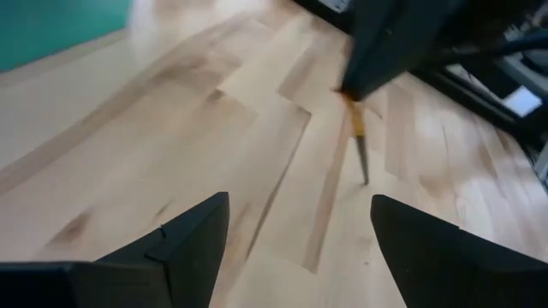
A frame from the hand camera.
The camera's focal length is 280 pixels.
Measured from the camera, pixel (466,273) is 6 centimeters away.
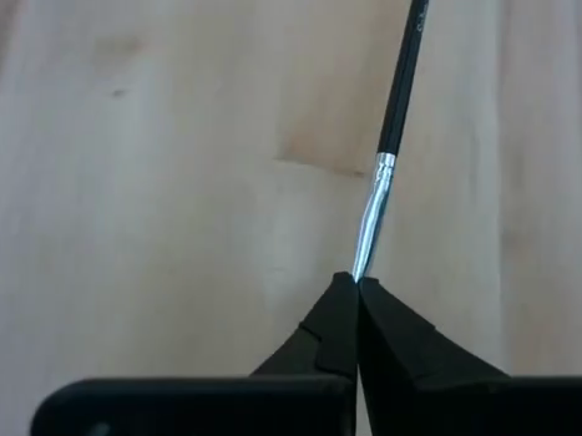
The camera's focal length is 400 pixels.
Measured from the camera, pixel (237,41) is 14 centimeters away.
